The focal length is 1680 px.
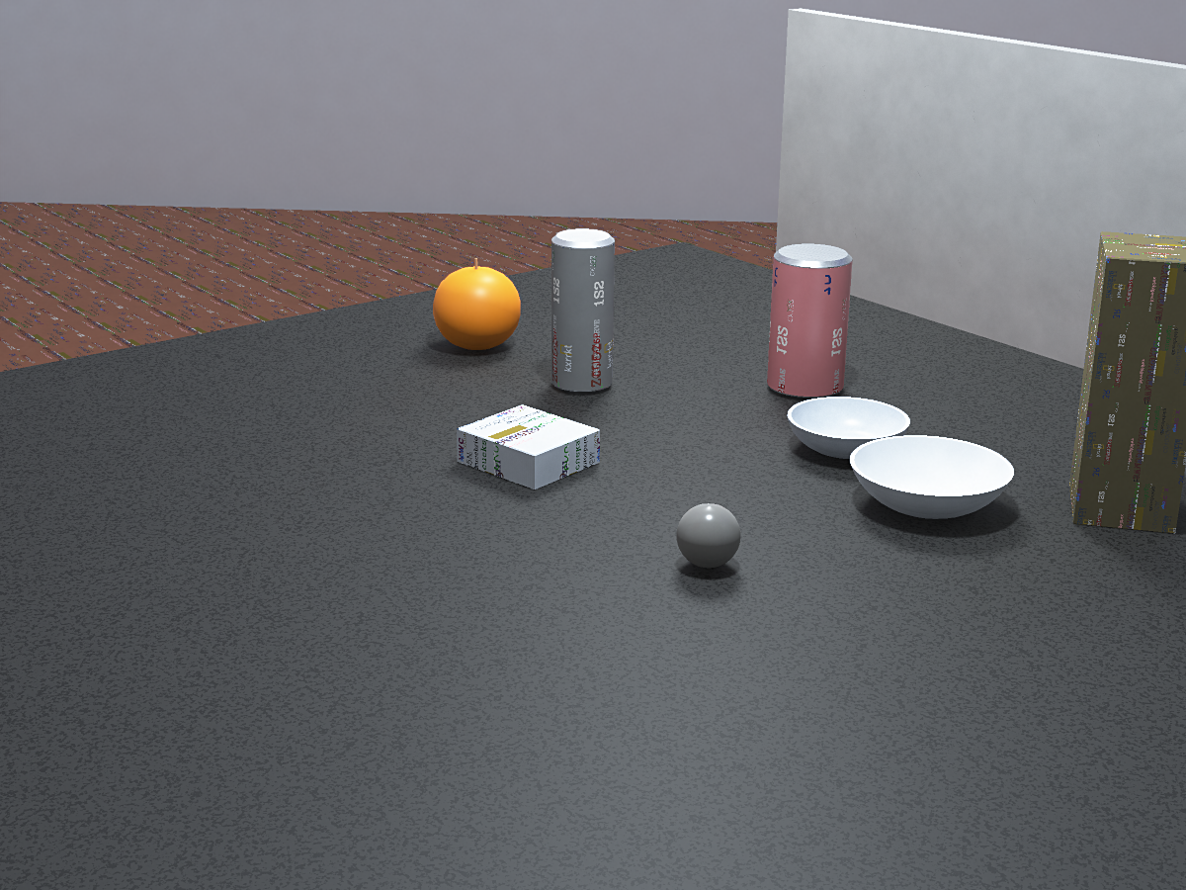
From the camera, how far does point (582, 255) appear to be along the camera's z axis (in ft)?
4.557

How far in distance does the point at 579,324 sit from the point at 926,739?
589 millimetres

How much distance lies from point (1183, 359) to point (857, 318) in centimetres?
54.2

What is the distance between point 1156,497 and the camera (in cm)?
117.2

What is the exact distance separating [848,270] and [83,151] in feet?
13.498

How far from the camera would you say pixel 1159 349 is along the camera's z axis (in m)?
1.136

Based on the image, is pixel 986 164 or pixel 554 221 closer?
pixel 986 164

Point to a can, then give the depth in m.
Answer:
(808, 320), 1.401 m

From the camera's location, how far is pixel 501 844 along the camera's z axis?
2.704 feet

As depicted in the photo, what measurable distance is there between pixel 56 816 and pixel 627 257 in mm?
1135

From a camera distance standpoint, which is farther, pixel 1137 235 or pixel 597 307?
pixel 597 307

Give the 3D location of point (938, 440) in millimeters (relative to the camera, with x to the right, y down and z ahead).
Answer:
(260, -3, 1262)

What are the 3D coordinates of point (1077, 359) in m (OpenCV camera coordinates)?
(0.496, -0.088, 1.716)

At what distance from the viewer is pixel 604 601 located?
42.19 inches

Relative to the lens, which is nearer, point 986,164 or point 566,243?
point 566,243

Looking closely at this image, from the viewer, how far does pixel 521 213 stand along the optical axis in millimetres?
5028

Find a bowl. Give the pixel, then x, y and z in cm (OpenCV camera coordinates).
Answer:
(844, 423), at (20.3, -1.7, 135.3)

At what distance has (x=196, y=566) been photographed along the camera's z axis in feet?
3.654

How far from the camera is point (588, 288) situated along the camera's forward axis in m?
1.399
